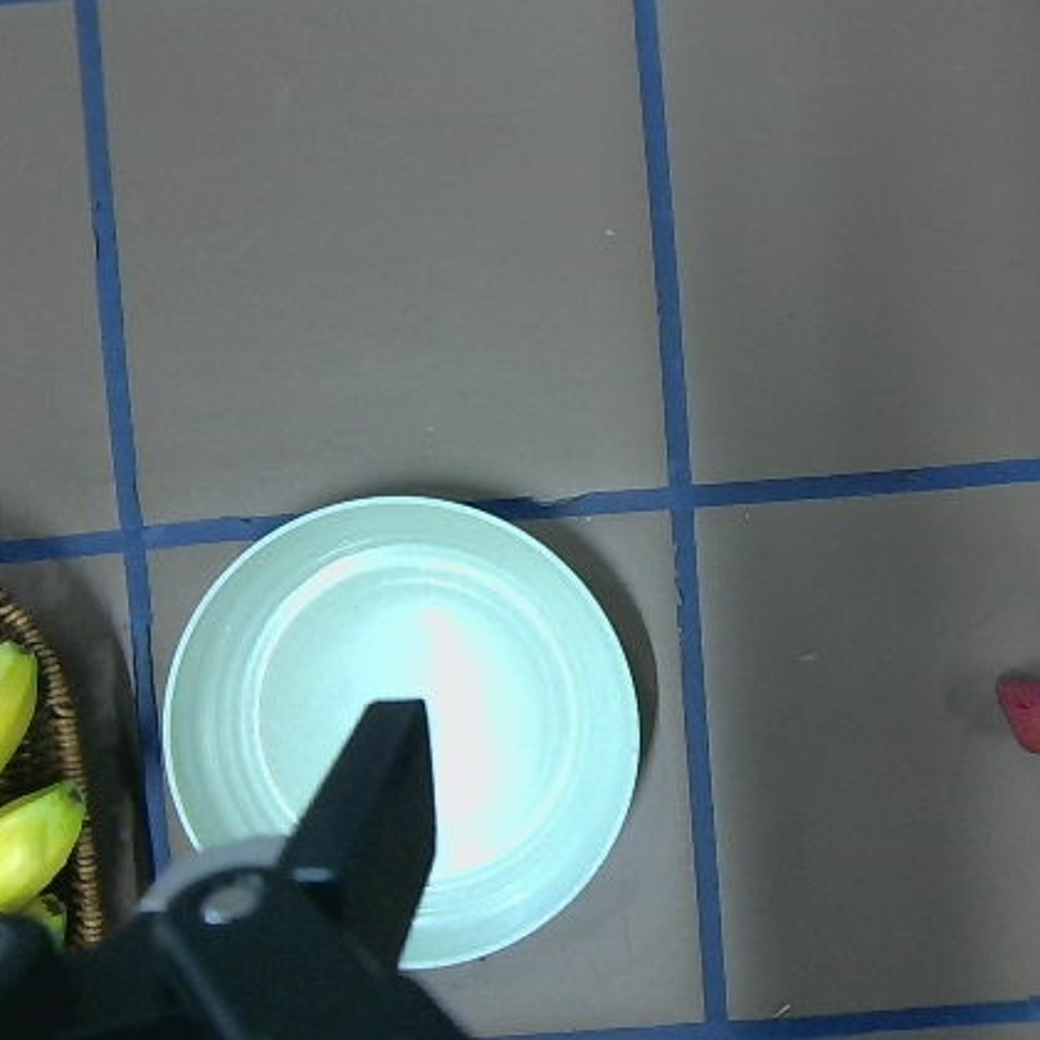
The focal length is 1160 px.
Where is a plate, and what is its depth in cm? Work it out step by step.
Position in the image: (386, 596)
Endpoints: (204, 600), (613, 836)
Size in pixels = √((613 - 204)² + (836 - 600)²) = 472 px
Real size ≈ 19.6 cm
Distance from the camera = focal length · real size / size in pixels = 1160 · 19.6 / 472 = 48.2 cm
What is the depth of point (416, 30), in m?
0.493
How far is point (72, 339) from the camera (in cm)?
49.9
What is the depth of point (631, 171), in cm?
49.4
